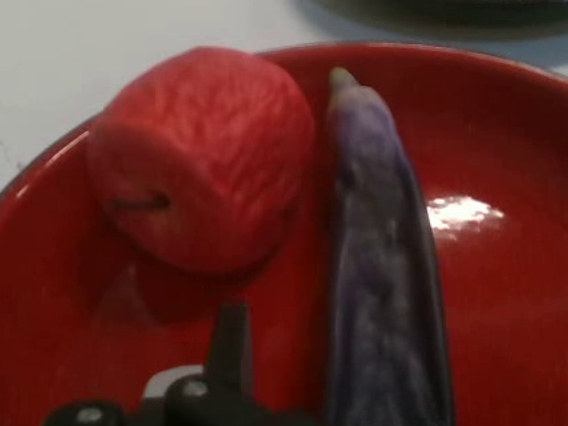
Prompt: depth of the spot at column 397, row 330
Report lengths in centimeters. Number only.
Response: 21.5

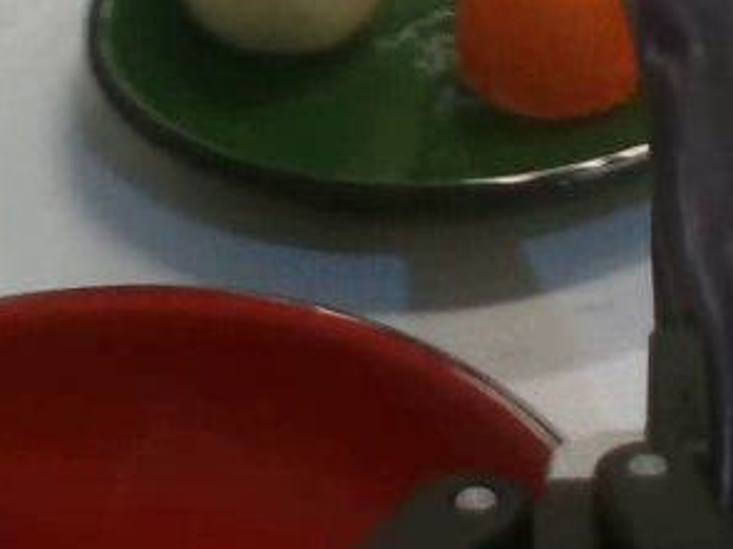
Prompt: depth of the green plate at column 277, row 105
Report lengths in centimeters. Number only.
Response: 45.7

